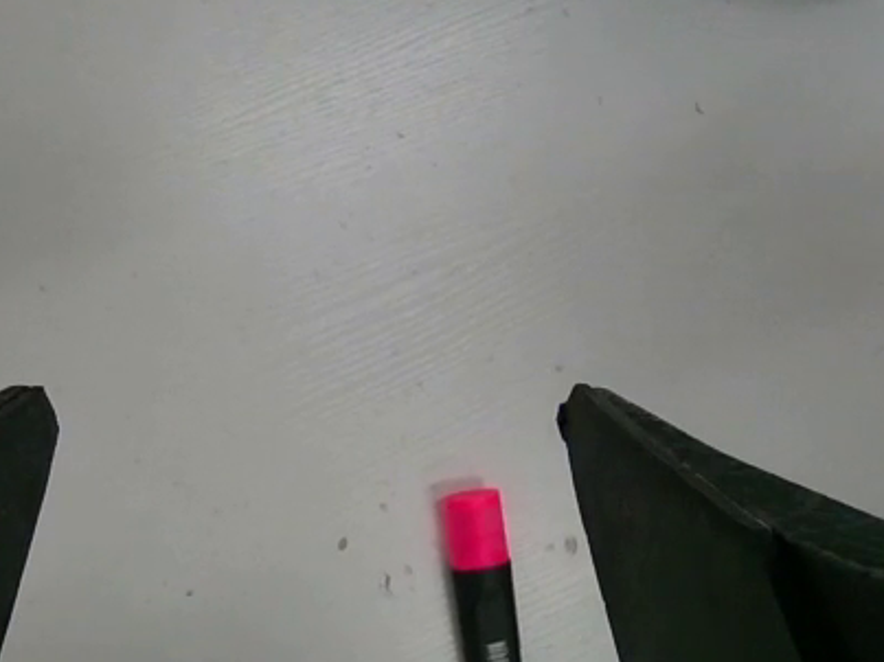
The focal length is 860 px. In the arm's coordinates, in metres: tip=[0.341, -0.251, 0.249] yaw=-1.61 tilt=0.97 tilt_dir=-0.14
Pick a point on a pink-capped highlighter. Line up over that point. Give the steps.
Pink-capped highlighter: pixel (474, 529)
Going straight down, the gripper lands at: (249, 388)
Error right in the image ≈ 0.100 m
Error up in the image ≈ -0.063 m
Image right, in the arm's axes = (cos(yaw), sin(yaw)) = (cos(-1.61), sin(-1.61)) = (-0.039, -0.999)
Image up, in the arm's axes = (-sin(yaw), cos(yaw)) = (0.999, -0.039)
Move = error right × image right + error up × image up = 0.100 × (-0.039, -0.999) + (-0.063) × (0.999, -0.039) = (-0.067, -0.097) m
Target = tip + move = (0.341, -0.251) + (-0.067, -0.097) = (0.274, -0.348) m
Distance to move = √((-0.067)² + (-0.097)²) = 0.118 m
Lined up to begin with (within 0.02 m)? 0.118 ≥ 0.02, so no
